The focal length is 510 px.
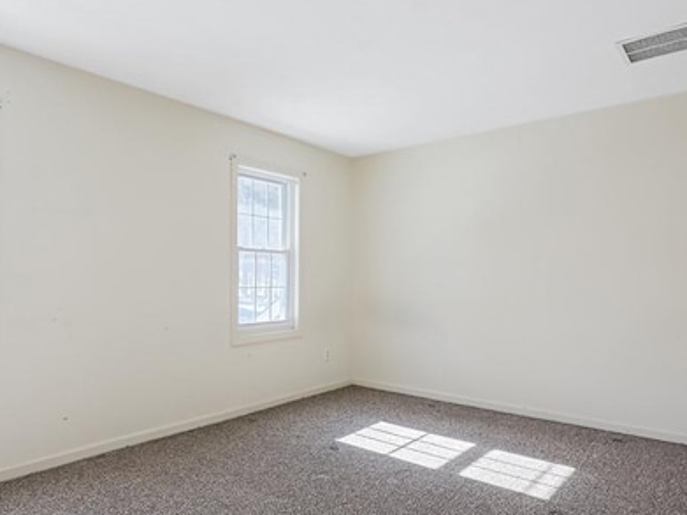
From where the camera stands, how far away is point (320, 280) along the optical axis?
17.4 ft

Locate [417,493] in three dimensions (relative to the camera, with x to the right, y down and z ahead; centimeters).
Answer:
(41, 133, 283)

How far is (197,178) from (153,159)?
409mm

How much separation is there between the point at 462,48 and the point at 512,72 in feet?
1.82

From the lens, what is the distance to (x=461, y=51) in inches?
126

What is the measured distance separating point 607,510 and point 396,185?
11.6ft

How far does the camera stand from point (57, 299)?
3120 millimetres

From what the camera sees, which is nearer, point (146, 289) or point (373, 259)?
point (146, 289)

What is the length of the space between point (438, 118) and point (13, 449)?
12.8 ft

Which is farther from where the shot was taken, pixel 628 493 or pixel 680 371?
pixel 680 371

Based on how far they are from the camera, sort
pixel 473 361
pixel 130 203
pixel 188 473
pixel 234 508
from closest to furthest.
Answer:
pixel 234 508 < pixel 188 473 < pixel 130 203 < pixel 473 361

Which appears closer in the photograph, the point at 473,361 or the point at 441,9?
the point at 441,9

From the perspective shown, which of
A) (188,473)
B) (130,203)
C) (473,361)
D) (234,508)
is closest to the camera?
(234,508)

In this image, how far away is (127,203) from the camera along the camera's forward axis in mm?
3550

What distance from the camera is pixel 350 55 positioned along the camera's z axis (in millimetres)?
3206

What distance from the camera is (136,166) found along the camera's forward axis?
363 centimetres

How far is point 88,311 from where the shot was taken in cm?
328

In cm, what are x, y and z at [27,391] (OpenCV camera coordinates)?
(-192, 81, 294)

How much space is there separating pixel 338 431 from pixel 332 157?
2.88m

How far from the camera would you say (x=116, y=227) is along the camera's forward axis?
137 inches

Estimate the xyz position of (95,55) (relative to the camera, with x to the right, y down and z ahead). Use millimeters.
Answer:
(-1513, -1220, 3118)

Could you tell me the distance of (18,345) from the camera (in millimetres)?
2919

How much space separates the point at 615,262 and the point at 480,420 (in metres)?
1.64
